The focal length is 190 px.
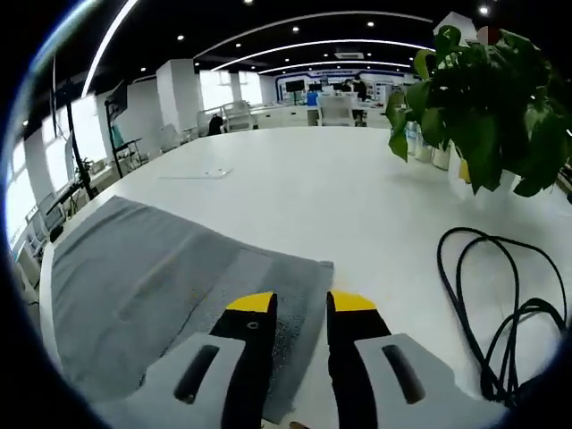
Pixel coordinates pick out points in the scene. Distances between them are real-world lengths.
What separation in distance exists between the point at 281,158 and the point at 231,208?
222mm

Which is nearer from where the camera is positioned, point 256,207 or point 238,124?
point 256,207

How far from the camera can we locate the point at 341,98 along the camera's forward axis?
218.6cm

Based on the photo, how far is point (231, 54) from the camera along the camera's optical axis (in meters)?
3.843

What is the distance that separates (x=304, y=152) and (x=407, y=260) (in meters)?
0.381

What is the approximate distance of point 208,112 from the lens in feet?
8.730

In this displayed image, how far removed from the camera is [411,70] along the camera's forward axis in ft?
13.408

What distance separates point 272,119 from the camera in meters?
2.552

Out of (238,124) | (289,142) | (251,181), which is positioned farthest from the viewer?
(238,124)

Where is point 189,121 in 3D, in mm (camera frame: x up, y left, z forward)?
(2036, 2521, 3608)

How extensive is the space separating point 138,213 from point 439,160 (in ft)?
2.179

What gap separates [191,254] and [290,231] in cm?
12.2

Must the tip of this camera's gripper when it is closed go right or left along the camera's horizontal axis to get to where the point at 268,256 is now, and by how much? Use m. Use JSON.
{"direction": "left", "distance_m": 0.039}

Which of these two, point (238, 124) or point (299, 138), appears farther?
point (238, 124)

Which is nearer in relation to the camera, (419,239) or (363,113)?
(419,239)

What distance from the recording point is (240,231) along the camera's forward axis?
22.3 cm

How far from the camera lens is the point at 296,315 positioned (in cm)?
12.9

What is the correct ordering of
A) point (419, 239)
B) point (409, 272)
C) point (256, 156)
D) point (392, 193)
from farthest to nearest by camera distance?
point (256, 156)
point (392, 193)
point (419, 239)
point (409, 272)

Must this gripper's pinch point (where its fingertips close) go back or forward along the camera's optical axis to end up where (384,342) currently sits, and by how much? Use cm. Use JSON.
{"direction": "back", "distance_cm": 7.4}

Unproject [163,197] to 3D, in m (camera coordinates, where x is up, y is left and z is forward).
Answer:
(0.022, 0.290, 0.339)

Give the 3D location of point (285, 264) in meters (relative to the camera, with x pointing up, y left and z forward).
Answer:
(-0.054, 0.010, 0.174)

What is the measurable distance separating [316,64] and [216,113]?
4752mm

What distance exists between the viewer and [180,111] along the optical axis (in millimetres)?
3298

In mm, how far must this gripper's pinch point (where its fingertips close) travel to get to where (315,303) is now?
23

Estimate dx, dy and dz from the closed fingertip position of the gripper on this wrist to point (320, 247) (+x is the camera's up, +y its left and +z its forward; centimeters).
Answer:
(1.5, -1.4, 6.3)

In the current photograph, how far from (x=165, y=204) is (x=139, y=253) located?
142 millimetres

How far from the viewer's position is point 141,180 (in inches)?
19.49
